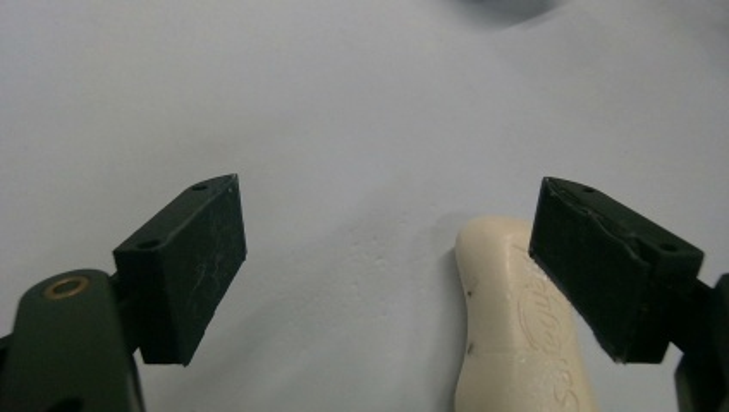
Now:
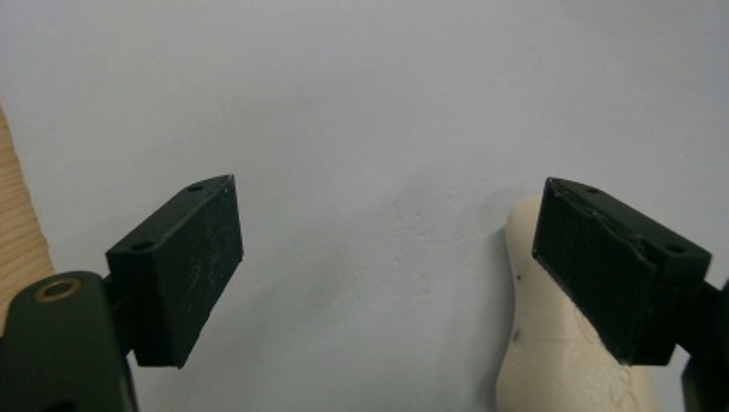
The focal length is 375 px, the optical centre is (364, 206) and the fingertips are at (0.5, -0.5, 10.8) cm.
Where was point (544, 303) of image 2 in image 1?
[493, 315]
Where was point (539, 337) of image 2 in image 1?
[490, 347]
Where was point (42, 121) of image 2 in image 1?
out of view
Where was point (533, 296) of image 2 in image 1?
[484, 309]
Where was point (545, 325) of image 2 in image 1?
[495, 336]
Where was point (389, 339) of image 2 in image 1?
[351, 361]
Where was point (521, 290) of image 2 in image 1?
[473, 306]
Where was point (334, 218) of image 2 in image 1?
[293, 246]
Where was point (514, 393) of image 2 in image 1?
[471, 403]
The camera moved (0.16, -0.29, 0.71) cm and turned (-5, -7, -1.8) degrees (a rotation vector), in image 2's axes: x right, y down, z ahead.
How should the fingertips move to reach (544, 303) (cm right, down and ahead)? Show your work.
In image 1: (493, 315)
Lens distortion: small
Without the rotation = (493, 315) rotated by (5, 7, 1.8) degrees = (540, 290)
Disparity in y = 290 - 303 = -13 px
Pixels from centre = 290 - 206 = 84 px
Depth = (focal length · move down - pixels from centre · move ahead) / disparity = (375 · (-0.29) - 84 · 0.71) / (-13) = (-108.75 - 59.64) / (-13) = -168.39 / (-13) = 13.0 cm
Right of the camera = (x - centre x) · depth / focal length = (544 - 364) · 13.0 / 375 = 6.2 cm
Down from the camera = (y - centre y) · depth / focal length = (303 - 206) · 13.0 / 375 = 3.4 cm
Offset = (right, down, depth) - fingertips = (6.2, 3.4, 13.0) - (0.5, -0.5, 10.8) = (5.7, 3.9, 2.2) cm
Between the fingers? no
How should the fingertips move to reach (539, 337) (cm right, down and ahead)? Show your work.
In image 1: (490, 347)
Lens distortion: small
Without the rotation = (490, 347) rotated by (5, 7, 1.8) degrees = (535, 321)
Disparity in y = 321 - 337 = -16 px
Pixels from centre = 321 - 206 = 115 px
Depth = (focal length · move down - pixels from centre · move ahead) / disparity = (375 · (-0.29) - 115 · 0.71) / (-16) = (-108.75 - 81.65) / (-16) = -190.4 / (-16) = 11.9 cm
Right of the camera = (x - centre x) · depth / focal length = (539 - 364) · 11.9 / 375 = 5.6 cm
Down from the camera = (y - centre y) · depth / focal length = (337 - 206) · 11.9 / 375 = 4.2 cm
Offset = (right, down, depth) - fingertips = (5.6, 4.2, 11.9) - (0.5, -0.5, 10.8) = (5.1, 4.7, 1.1) cm
Between the fingers? no
